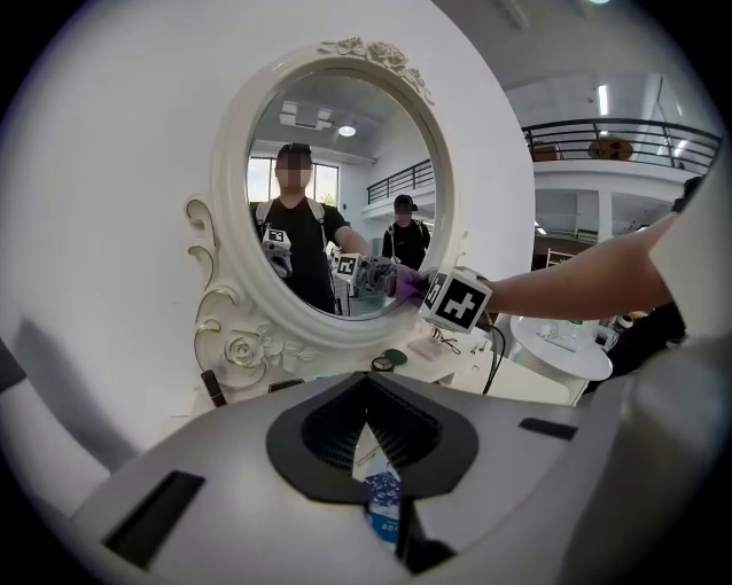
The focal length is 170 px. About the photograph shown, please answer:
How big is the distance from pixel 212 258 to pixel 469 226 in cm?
60.6

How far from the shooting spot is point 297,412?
6.2 cm

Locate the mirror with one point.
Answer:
(333, 184)

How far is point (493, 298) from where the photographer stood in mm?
252

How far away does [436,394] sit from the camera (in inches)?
3.00

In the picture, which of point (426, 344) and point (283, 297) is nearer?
point (283, 297)

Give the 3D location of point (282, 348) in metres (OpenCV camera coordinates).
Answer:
(-0.144, 0.097, 0.277)

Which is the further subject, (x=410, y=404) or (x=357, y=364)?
(x=357, y=364)

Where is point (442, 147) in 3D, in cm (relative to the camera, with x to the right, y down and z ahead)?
(19.9, -37.8, 35.0)

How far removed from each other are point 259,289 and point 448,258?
430 millimetres

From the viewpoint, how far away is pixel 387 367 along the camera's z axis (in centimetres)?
34.1

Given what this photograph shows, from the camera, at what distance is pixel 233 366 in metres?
0.228

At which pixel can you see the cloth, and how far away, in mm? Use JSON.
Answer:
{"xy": [406, 283], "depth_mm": 365}

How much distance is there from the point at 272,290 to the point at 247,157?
0.656ft

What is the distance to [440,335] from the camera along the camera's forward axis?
473 mm

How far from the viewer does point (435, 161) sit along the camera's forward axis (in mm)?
390

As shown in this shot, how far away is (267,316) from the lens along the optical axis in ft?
0.818

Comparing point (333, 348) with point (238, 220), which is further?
point (333, 348)

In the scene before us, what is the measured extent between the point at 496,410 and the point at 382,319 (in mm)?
332
